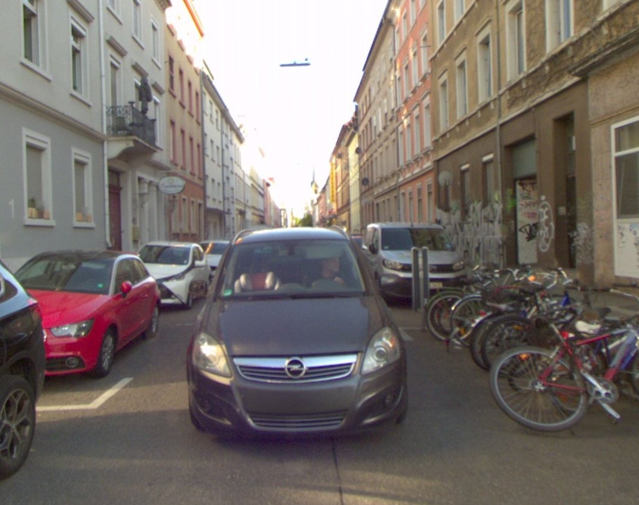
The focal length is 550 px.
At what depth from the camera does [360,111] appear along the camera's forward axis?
177 ft

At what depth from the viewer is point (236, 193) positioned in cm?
5010

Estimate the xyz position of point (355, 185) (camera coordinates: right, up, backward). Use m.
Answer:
(3.61, 7.49, -61.83)

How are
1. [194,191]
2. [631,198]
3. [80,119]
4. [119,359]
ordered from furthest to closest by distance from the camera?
[194,191]
[80,119]
[631,198]
[119,359]

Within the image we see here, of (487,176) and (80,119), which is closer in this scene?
(80,119)

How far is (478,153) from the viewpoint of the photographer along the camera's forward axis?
62.0ft

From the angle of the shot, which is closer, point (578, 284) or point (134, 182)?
point (578, 284)

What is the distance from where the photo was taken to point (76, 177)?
14455mm

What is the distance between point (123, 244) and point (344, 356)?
1639 centimetres

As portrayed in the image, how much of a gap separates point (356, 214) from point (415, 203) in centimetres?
3243

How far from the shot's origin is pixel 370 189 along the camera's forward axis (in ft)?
156

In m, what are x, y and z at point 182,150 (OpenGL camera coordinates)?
(-7.04, 5.17, -27.18)

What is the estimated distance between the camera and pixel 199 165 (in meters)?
32.2

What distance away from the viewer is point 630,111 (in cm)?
1018

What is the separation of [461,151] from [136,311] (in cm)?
1623

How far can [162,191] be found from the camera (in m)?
22.2

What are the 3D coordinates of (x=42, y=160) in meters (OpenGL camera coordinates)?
(-6.64, 2.20, -12.47)

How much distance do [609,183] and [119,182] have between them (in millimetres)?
14669

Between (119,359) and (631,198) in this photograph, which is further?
(631,198)

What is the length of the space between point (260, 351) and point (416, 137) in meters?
26.0

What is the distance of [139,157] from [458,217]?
39.6 feet

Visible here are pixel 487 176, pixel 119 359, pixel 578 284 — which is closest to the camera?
pixel 119 359

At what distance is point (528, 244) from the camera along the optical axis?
1657cm
